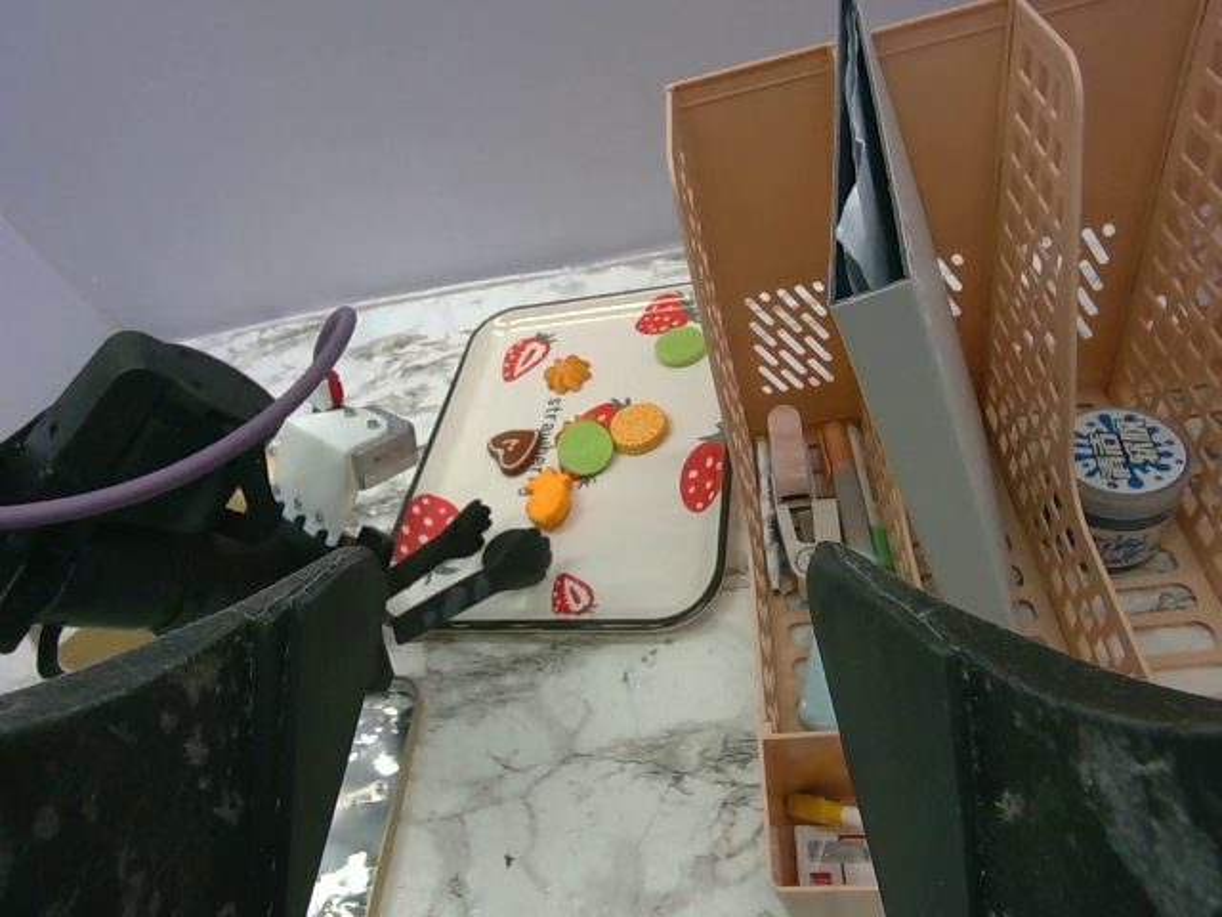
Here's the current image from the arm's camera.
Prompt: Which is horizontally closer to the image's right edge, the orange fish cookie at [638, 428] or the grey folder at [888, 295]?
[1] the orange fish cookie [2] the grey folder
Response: [2]

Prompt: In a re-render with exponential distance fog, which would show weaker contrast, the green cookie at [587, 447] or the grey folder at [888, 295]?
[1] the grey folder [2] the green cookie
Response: [2]

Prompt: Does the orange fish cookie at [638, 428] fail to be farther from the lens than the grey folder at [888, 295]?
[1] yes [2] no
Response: [2]

